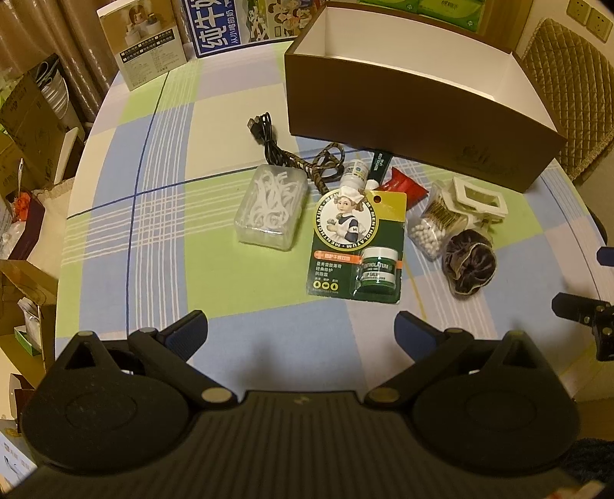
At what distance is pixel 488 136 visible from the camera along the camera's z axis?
0.25 metres

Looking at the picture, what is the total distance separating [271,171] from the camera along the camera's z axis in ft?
0.98

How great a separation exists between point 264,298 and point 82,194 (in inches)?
12.82

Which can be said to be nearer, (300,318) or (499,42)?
(300,318)

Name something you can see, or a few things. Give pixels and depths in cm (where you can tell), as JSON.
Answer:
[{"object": "black cable", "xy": [265, 133]}, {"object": "small white bottle", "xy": [355, 173]}, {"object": "dark scrunchie", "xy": [468, 267]}, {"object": "green lip balm card", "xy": [359, 246]}, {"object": "checked tablecloth", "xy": [161, 215], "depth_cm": 31.7}, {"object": "big brown box", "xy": [415, 127], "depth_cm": 27.9}]

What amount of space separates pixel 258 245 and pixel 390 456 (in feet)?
0.87

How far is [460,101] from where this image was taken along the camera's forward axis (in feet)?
0.74

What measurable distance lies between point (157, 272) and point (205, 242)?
2.49 inches

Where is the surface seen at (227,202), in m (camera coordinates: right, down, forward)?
(-0.086, -0.049, 0.324)

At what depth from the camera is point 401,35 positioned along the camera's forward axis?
371 mm

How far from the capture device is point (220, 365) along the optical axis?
0.793ft

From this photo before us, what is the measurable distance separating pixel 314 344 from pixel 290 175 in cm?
17.2

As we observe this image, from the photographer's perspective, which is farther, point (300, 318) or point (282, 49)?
point (282, 49)

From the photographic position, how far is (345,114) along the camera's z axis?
30.2 centimetres

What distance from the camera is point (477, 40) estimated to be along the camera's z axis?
0.31 metres

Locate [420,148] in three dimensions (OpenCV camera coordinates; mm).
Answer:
(138, -113, 302)

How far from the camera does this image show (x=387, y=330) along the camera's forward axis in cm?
25.2
